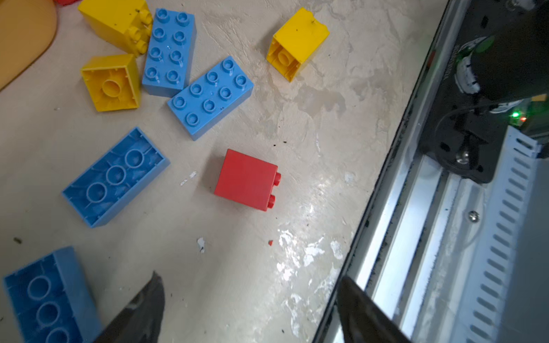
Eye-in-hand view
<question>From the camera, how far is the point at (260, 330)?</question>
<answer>approximately 0.186 m</answer>
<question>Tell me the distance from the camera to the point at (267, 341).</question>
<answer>approximately 0.187 m</answer>
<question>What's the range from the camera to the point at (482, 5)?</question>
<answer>approximately 0.262 m</answer>
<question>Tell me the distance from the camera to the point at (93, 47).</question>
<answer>approximately 0.177 m</answer>
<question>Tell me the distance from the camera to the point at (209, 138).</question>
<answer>approximately 0.191 m</answer>
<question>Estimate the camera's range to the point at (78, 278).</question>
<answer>approximately 0.151 m</answer>
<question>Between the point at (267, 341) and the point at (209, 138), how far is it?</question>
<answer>approximately 0.153 m</answer>
